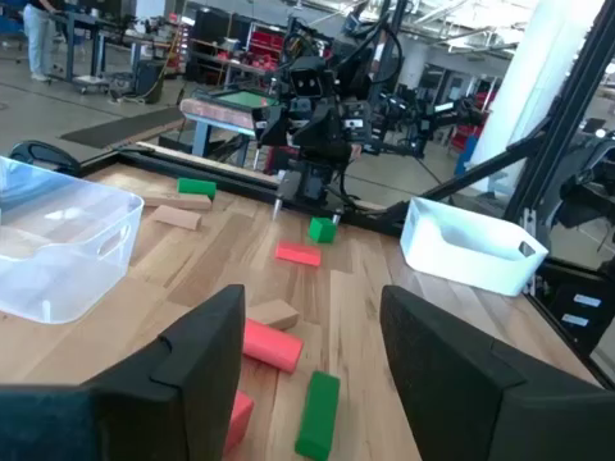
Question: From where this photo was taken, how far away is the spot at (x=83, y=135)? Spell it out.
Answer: Three hundred forty-six centimetres

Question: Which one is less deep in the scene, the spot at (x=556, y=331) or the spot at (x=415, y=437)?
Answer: The spot at (x=415, y=437)

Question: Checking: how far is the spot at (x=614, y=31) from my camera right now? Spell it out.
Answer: Sixty-three centimetres

